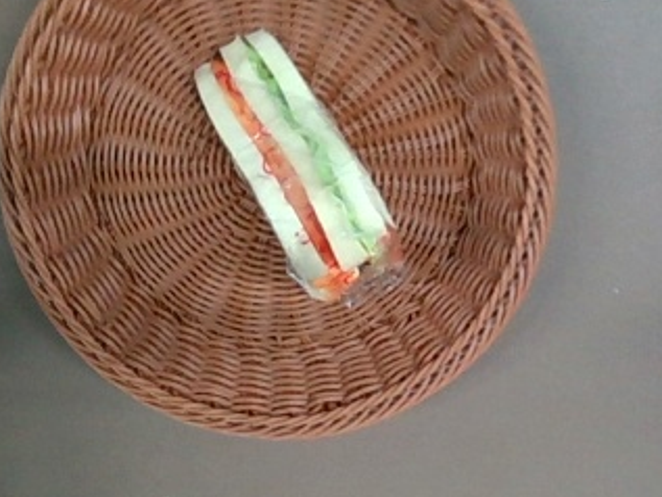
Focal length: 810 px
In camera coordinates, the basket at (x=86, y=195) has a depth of 47.1 cm.
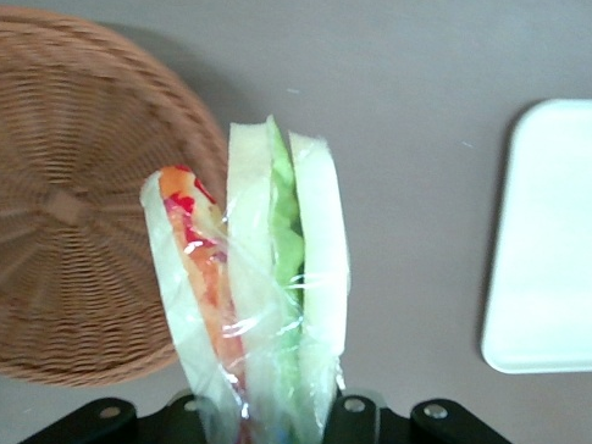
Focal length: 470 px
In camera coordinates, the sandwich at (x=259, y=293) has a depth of 11.6 cm.
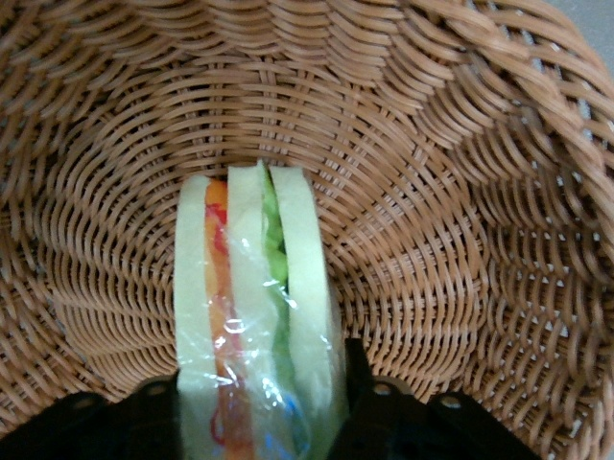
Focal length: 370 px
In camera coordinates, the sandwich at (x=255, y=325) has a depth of 11.1 cm.
